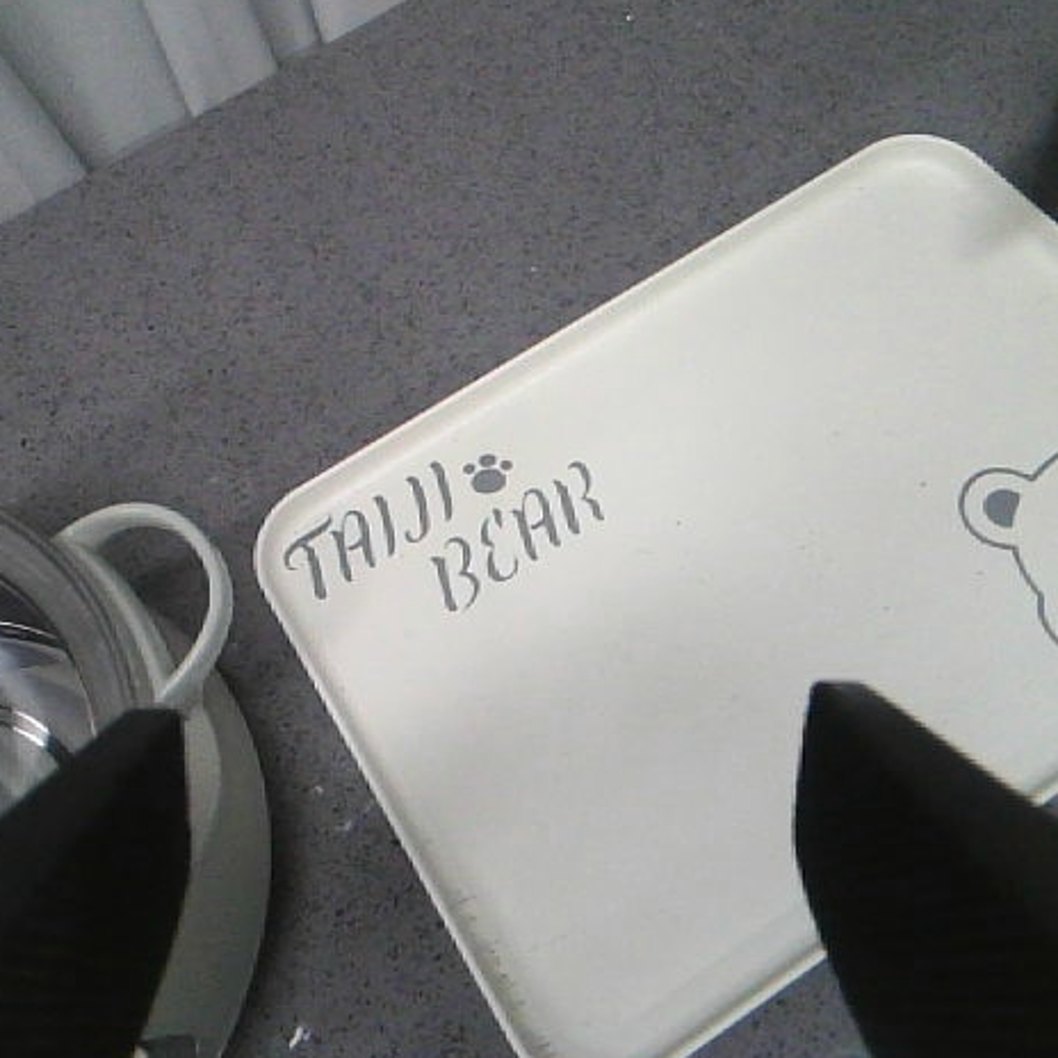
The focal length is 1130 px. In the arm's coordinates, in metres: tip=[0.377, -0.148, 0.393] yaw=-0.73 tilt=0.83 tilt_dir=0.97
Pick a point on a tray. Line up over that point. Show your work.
Tray: at (885, 443)
Going straight down, the gripper lands at: (591, 941)
Offset right in the picture ≈ 0.130 m
Offset up in the picture ≈ 0.193 m
Picture right, in the arm's axes = (cos(yaw), sin(yaw)) = (cos(-0.73), sin(-0.73)) = (0.745, -0.667)
Picture up, in the arm's axes = (-sin(yaw), cos(yaw)) = (0.667, 0.745)
Move = offset right * picture right + offset up * picture up = 0.130 * (0.745, -0.667) + 0.193 * (0.667, 0.745) = (0.226, 0.057) m
Target = tip + move = (0.377, -0.148) + (0.226, 0.057) = (0.603, -0.091) m
Distance to move = sqrt(0.226^2 + 0.057^2) = 0.233 m
Lined up to begin with (within 0.02 m)? 0.233 >= 0.02, so no
